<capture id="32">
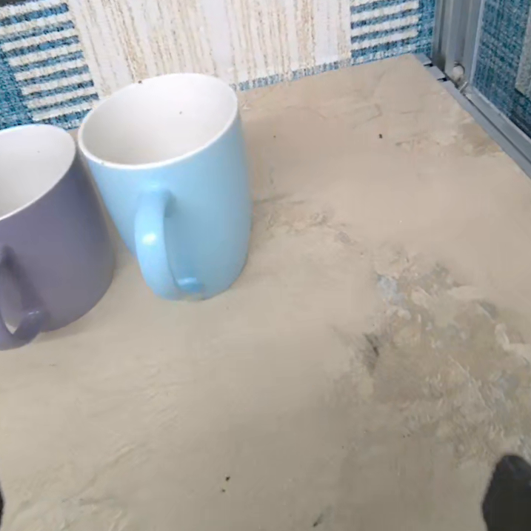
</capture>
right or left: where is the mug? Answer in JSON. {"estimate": "left"}
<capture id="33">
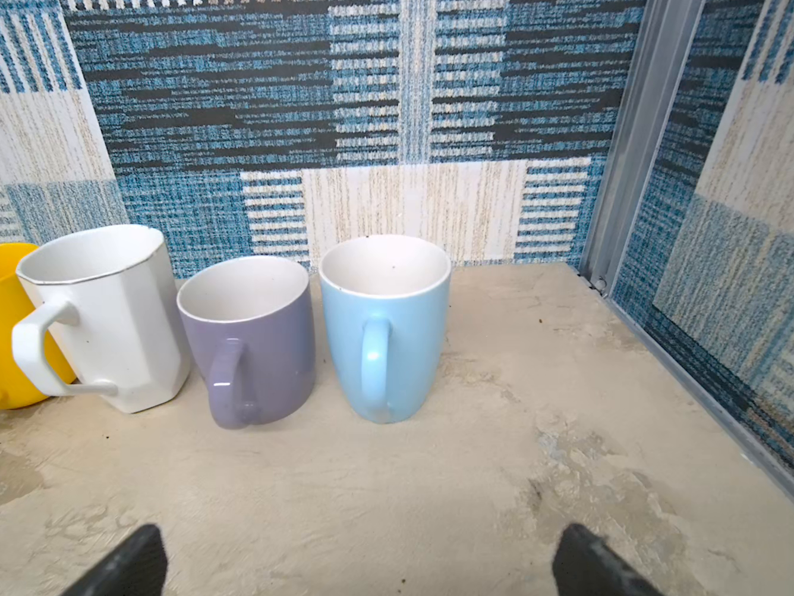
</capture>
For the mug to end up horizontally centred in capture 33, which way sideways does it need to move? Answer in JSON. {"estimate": "right"}
